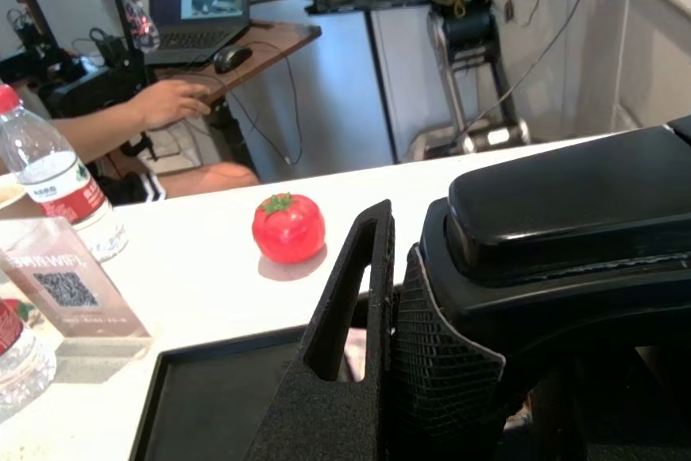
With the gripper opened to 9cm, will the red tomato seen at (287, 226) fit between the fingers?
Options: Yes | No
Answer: Yes
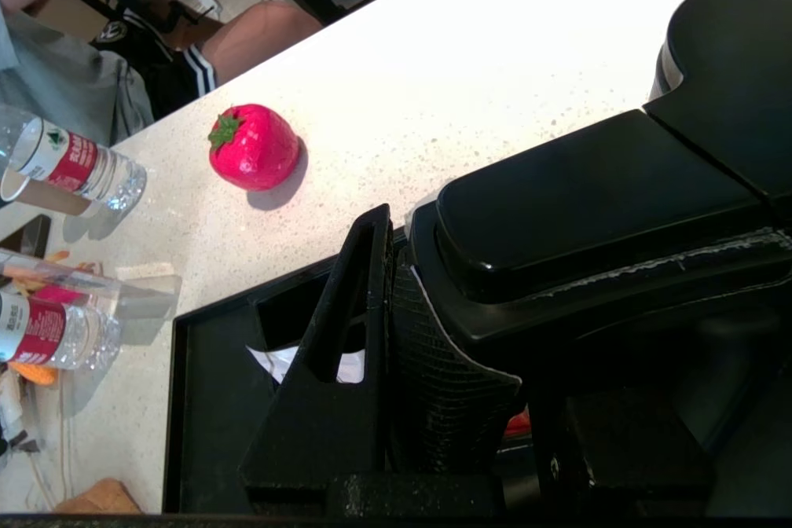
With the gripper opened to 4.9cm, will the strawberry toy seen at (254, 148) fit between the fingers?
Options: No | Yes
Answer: No
